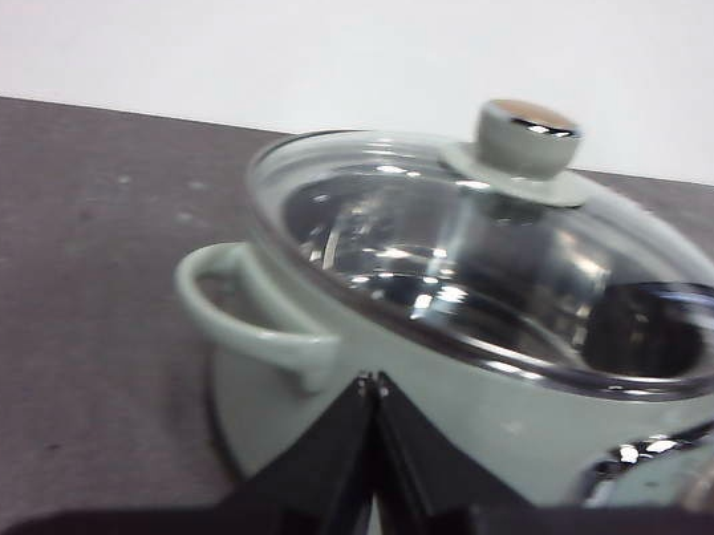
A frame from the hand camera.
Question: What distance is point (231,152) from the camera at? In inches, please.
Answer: About 27.0 inches from the camera.

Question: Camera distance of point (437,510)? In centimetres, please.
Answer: About 7.5 centimetres from the camera.

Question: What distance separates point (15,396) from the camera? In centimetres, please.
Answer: Maybe 31.8 centimetres.

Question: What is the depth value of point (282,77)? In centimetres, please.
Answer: It's 76.7 centimetres away.

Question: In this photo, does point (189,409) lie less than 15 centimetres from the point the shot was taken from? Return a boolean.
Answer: False

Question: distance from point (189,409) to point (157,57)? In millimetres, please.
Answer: roughly 515 millimetres

